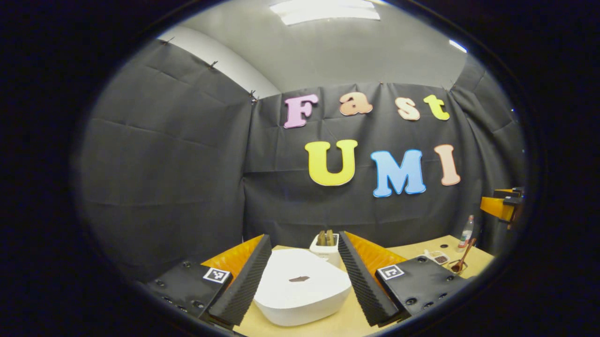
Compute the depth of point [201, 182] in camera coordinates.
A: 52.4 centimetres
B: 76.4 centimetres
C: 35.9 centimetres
B
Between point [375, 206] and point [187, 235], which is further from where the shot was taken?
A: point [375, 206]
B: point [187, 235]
A
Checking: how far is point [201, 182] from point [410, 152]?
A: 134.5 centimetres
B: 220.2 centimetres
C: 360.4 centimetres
A
